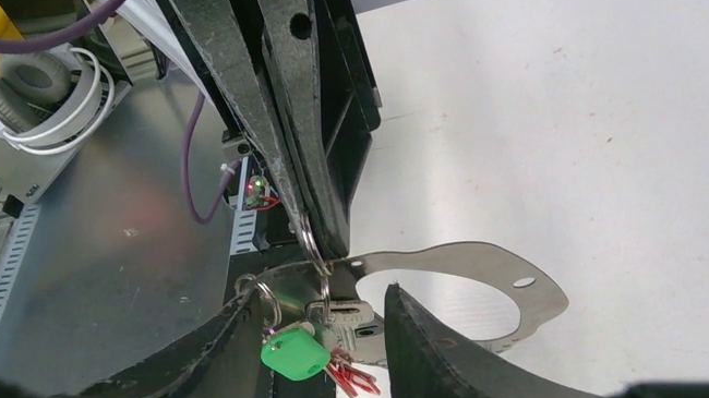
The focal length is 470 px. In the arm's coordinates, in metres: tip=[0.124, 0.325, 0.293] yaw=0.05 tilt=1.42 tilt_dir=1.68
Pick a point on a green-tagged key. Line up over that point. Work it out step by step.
Green-tagged key: at (296, 356)
Going straight down, the gripper lands at: (356, 335)
Gap right in the picture: about -0.025 m
Gap up in the picture: about -0.006 m
Picture right, in the arm's axes = (cos(yaw), sin(yaw)) = (cos(0.05), sin(0.05)) = (0.999, 0.050)
Picture up, in the arm's axes = (-sin(yaw), cos(yaw)) = (-0.050, 0.999)
Move = gap right * picture right + gap up * picture up = -0.025 * (0.999, 0.050) + (-0.006) * (-0.050, 0.999) = (-0.025, -0.007) m
Goal = tip + move = (0.124, 0.325) + (-0.025, -0.007) = (0.099, 0.318) m
Length of the move = sqrt((-0.025)^2 + (-0.007)^2) = 0.026 m
Lined up already (within 0.02 m)? 0.026 >= 0.02, so no
